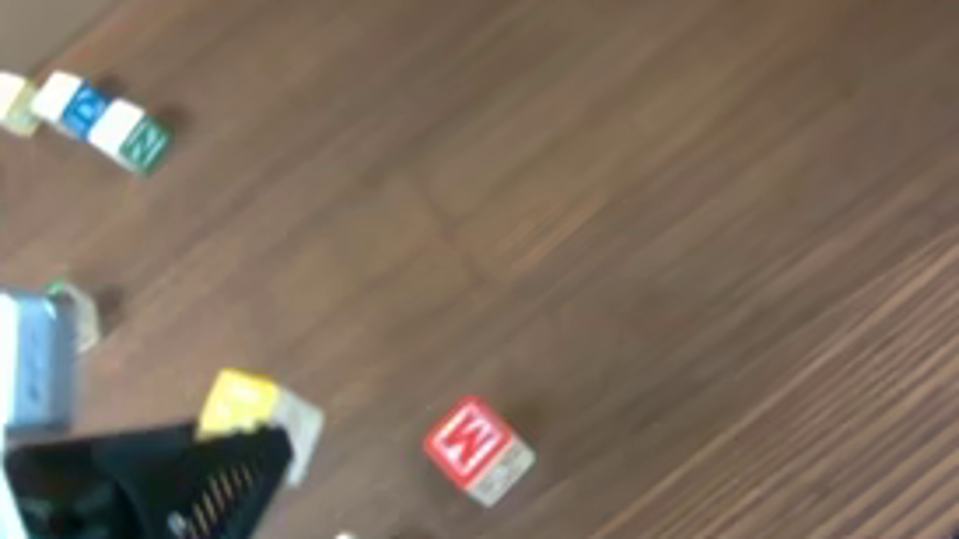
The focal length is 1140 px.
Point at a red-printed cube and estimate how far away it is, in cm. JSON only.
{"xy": [474, 442], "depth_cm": 48.1}
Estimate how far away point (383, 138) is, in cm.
63.3
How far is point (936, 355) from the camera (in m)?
0.45
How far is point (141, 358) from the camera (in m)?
0.63
